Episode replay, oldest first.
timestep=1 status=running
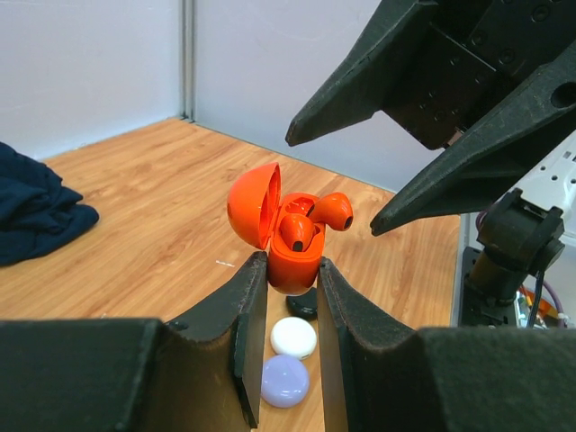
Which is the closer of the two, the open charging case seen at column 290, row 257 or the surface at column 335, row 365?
surface at column 335, row 365
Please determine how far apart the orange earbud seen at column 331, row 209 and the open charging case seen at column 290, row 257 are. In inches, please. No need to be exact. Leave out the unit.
1
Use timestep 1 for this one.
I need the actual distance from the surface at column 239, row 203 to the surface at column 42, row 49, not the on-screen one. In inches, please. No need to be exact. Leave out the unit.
26
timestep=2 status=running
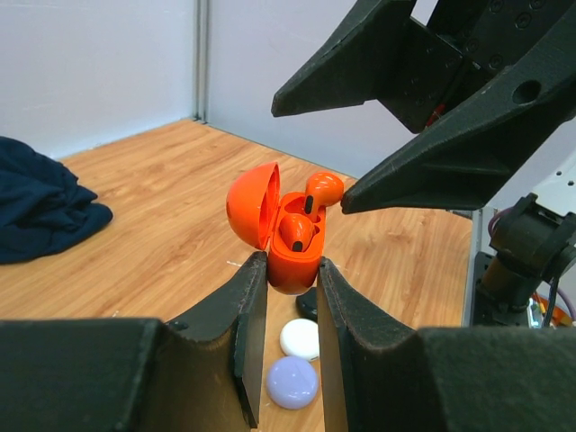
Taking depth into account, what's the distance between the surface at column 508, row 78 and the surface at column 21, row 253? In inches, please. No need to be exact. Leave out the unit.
20
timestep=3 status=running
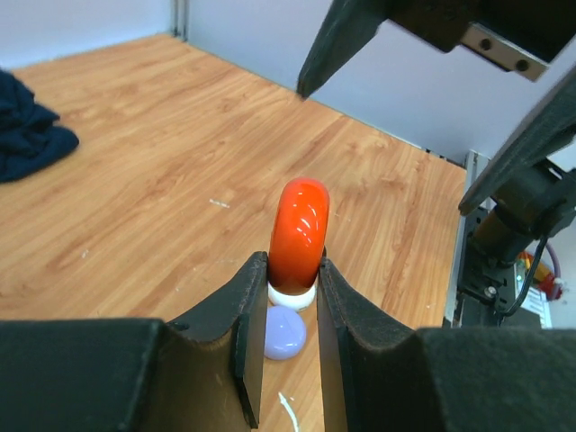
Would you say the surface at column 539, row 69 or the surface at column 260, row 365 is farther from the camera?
surface at column 539, row 69
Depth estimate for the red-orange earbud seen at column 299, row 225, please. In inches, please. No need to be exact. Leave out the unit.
5
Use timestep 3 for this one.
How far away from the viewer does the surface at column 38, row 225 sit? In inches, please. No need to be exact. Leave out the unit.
14
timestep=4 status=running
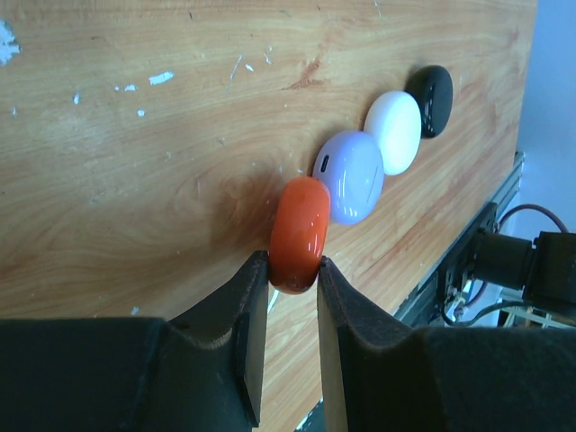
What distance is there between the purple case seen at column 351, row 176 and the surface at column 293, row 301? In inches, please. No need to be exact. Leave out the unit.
3
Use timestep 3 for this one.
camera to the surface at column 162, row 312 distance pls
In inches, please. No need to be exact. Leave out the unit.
12
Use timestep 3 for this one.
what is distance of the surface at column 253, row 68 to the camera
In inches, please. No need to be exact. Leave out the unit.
33
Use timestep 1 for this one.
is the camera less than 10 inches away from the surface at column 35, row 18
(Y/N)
N
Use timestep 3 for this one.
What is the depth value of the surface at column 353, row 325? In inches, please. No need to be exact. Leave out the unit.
3
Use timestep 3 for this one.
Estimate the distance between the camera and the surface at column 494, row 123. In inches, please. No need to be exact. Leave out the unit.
27
